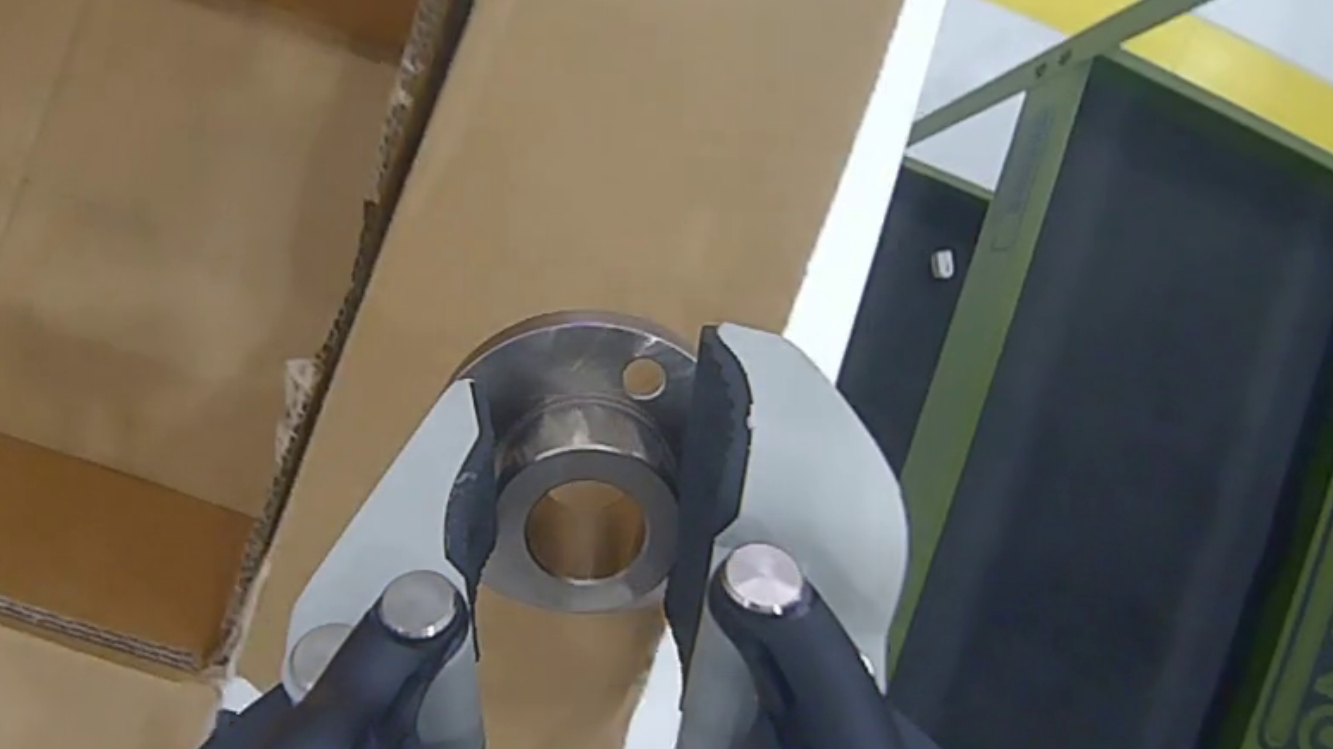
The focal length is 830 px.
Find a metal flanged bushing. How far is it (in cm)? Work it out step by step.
Position in the image: (586, 396)
Opposite edges: (551, 608), (583, 314)
Apparent span = sqrt((583 - 551)**2 + (608 - 314)**2) = 296 px
Real span ~ 4.9 cm
Depth = focal length * real span / apparent span = 830 * 4.9 / 296 = 13.7 cm
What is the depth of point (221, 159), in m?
0.365
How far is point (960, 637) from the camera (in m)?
0.629
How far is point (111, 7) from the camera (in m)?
0.356
